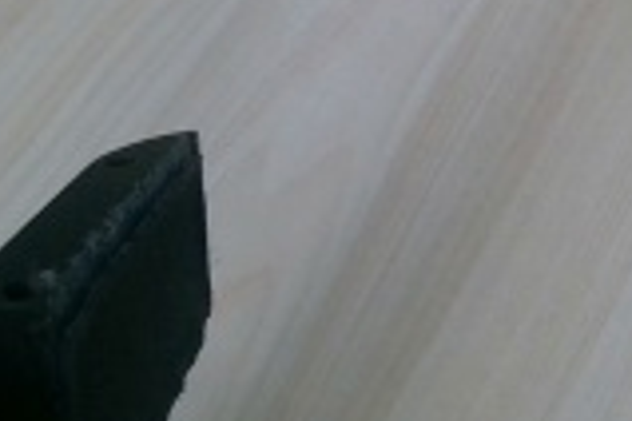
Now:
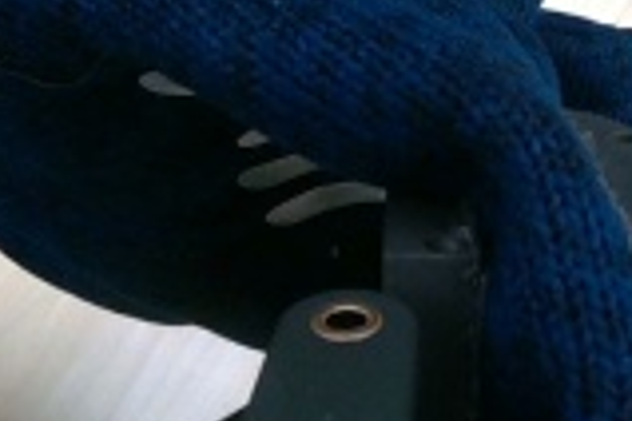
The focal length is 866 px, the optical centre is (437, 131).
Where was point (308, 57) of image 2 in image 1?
moved
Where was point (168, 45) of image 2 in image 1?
moved
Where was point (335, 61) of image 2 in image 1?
moved
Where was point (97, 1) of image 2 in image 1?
moved
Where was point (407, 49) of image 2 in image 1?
moved
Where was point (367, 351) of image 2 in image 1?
on the gripper
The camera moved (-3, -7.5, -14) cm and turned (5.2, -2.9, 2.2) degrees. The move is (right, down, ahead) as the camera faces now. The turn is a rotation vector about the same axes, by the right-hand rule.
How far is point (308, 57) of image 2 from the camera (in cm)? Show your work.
Same point in image 1: it moved, so can't triangulate
Estimated depth ≈ 8.5 cm
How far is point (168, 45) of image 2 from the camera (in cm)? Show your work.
Same point in image 1: it moved, so can't triangulate
Estimated depth ≈ 8.7 cm
